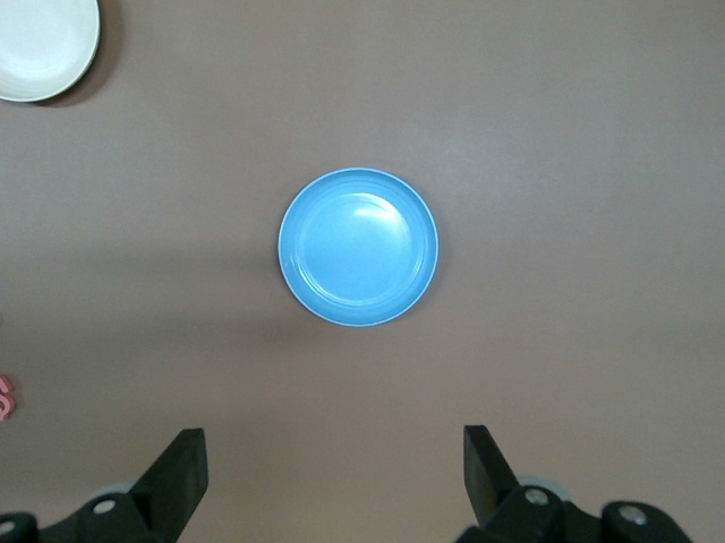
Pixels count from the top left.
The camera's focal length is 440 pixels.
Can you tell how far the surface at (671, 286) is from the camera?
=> around 56.8 cm
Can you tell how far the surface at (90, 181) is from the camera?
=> around 55.9 cm
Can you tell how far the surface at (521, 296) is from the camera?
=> around 57.3 cm
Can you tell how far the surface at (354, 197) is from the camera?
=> around 54.8 cm
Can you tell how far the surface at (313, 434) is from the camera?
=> around 60.9 cm
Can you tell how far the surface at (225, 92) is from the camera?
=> around 54.0 cm
